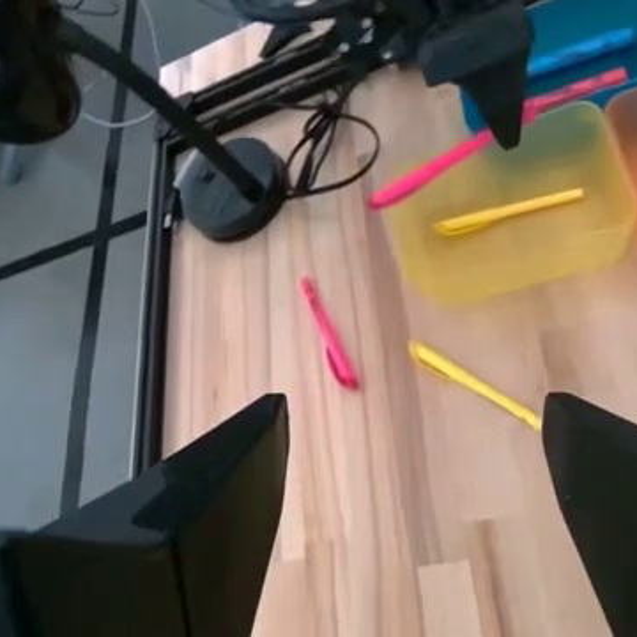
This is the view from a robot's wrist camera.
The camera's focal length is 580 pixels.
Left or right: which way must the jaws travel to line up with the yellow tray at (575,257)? right
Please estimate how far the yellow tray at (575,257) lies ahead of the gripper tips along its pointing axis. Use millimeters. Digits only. 352
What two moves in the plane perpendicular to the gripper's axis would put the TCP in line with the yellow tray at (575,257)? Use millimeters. 154 to the right, 51 down
